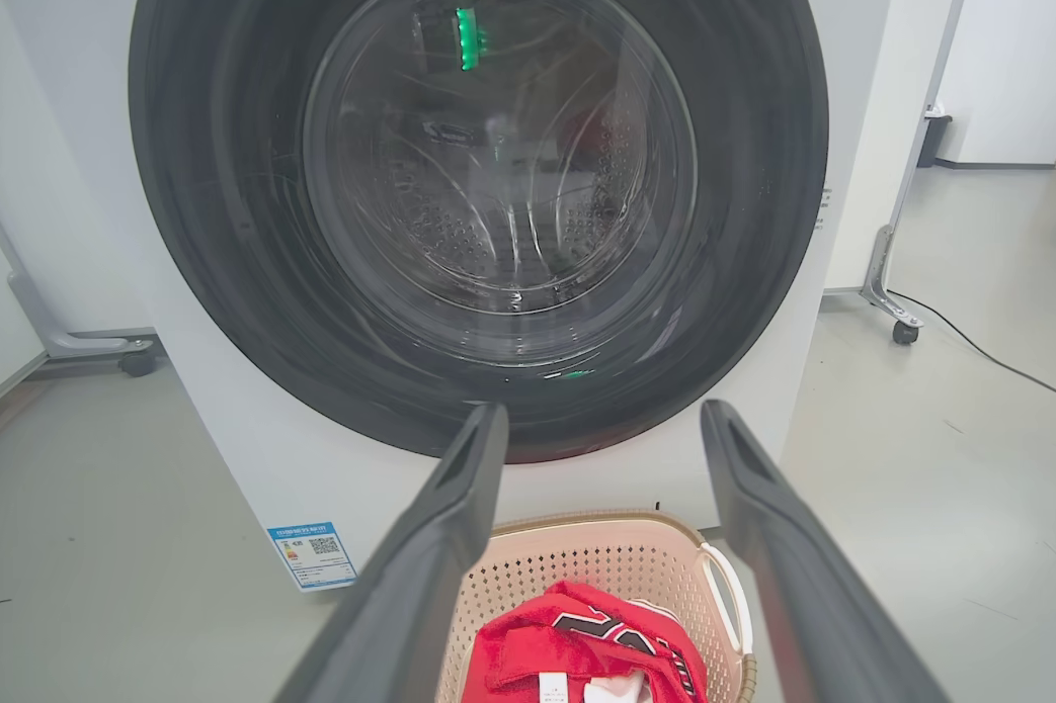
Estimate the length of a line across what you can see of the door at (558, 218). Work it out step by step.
Actual span ≈ 46.8 cm
Edges: (154, 218), (815, 218)
Span in pixels = 815 − 154 = 661 px
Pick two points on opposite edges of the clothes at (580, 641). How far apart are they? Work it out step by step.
Actual span ≈ 19.8 cm
Edges: (474, 641), (692, 641)
Span in pixels = 692 − 474 = 218 px
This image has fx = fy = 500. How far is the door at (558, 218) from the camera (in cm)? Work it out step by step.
Depth = focal length × actual span ÷ span in pixels = 500 × 46.8 ÷ 661 = 35.4 cm
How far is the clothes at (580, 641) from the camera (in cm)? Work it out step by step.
Depth = focal length × actual span ÷ span in pixels = 500 × 19.8 ÷ 218 = 45.4 cm
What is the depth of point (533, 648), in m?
0.431
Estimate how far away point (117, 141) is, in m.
0.317
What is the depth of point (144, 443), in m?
0.760
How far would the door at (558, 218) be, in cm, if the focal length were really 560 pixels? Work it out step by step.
Depth = focal length × actual span ÷ span in pixels = 560 × 46.8 ÷ 661 = 39.6 cm
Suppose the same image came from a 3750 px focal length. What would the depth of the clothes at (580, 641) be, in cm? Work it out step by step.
Depth = focal length × actual span ÷ span in pixels = 3750 × 19.8 ÷ 218 = 340.6 cm
